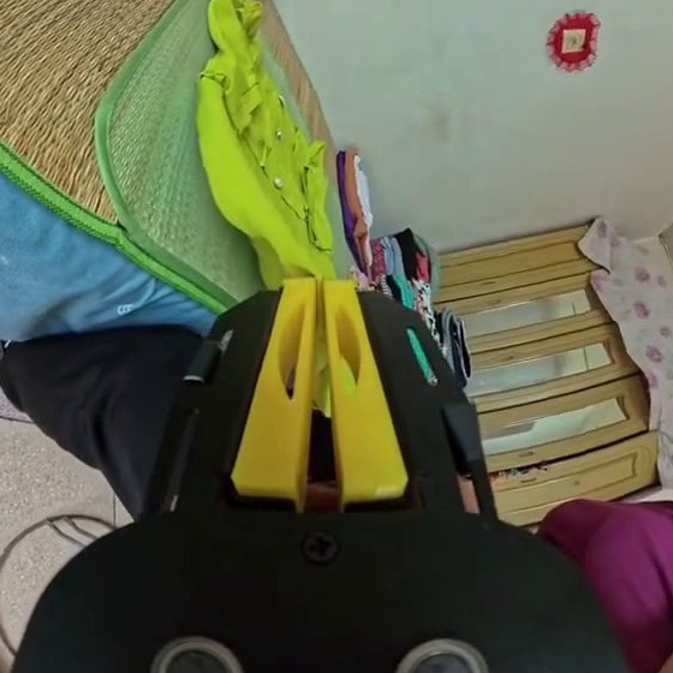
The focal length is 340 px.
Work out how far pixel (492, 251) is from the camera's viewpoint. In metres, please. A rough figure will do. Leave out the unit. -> 2.74
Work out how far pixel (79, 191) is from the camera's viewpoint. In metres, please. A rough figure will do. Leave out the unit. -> 0.24
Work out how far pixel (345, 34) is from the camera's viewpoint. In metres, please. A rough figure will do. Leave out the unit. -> 1.06
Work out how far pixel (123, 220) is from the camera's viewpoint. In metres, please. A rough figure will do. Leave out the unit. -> 0.28
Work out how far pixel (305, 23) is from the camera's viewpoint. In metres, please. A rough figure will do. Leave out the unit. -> 1.00
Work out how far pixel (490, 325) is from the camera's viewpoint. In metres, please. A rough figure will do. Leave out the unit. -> 2.63
